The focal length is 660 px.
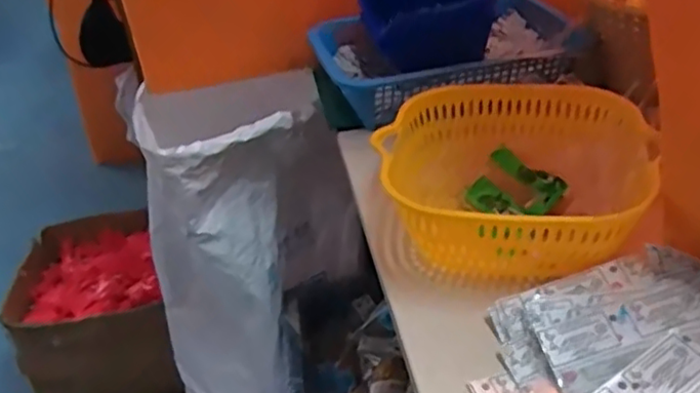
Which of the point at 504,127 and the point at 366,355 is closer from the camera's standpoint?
the point at 504,127

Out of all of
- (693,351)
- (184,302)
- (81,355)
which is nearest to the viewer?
(693,351)

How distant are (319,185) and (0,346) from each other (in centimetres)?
99.3

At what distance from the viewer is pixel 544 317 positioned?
432 millimetres

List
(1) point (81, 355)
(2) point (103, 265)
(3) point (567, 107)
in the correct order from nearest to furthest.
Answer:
(3) point (567, 107) → (1) point (81, 355) → (2) point (103, 265)

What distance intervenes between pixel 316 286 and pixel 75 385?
56.4cm

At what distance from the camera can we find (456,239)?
0.460 metres

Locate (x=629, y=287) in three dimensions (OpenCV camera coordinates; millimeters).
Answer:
(182, 59, 433)

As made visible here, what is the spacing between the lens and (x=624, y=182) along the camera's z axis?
1.628 feet

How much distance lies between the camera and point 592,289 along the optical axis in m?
0.440

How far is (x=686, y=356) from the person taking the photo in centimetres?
39.2

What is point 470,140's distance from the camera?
0.603 m

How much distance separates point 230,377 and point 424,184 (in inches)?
25.35

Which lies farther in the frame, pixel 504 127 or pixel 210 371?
pixel 210 371

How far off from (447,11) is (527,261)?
361 millimetres

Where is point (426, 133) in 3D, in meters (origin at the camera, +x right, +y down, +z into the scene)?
(0.068, -0.055, 0.587)

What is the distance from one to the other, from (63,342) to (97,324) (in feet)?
0.241

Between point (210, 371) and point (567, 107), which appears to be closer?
point (567, 107)

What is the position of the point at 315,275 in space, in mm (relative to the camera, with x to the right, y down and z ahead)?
(-53, 120, 1013)

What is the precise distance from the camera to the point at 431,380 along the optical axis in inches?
16.71

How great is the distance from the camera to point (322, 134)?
2.931 ft

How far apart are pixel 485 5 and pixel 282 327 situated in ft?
1.651

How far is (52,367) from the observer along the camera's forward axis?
1.204 metres
